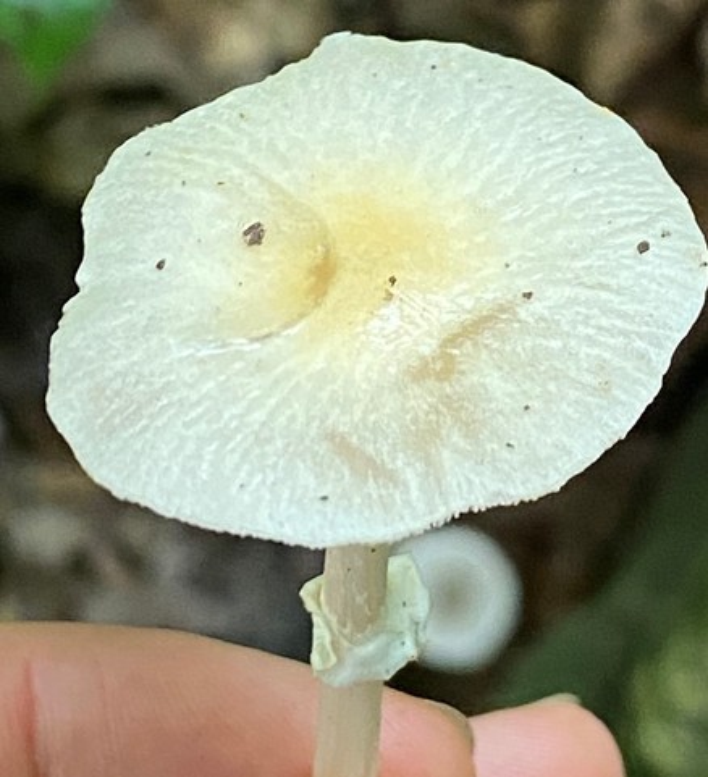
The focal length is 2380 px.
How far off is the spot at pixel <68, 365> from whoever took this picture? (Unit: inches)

12.3

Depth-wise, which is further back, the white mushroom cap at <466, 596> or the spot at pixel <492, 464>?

white mushroom cap at <466, 596>

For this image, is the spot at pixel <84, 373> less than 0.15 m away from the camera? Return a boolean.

False

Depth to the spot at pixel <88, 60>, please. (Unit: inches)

19.3

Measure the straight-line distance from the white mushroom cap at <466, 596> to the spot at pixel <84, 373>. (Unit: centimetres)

20.5

